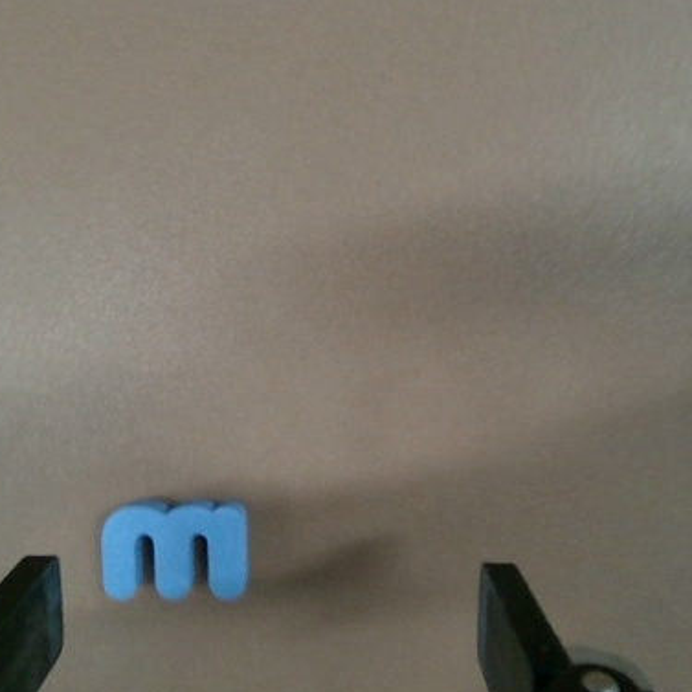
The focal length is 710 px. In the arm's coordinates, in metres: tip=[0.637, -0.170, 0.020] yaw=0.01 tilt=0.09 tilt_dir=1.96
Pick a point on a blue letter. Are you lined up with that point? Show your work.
Blue letter: at (173, 529)
Going straight down, the gripper lands at: (280, 560)
Error right in the picture ≈ -0.027 m
Error up in the picture ≈ 0.011 m
Picture right, in the arm's axes = (cos(yaw), sin(yaw)) = (cos(0.01), sin(0.01)) = (1.000, 0.010)
Picture up, in the arm's axes = (-sin(yaw), cos(yaw)) = (-0.010, 1.000)
Move = error right × picture right + error up × picture up = -0.027 × (1.000, 0.010) + 0.011 × (-0.010, 1.000) = (-0.027, 0.011) m
Target = tip + move = (0.637, -0.170) + (-0.027, 0.011) = (0.610, -0.159) m
Distance to move = √((-0.027)² + 0.011²) = 0.029 m
Lined up (within 0.02 m)? 0.029 ≥ 0.02, so no
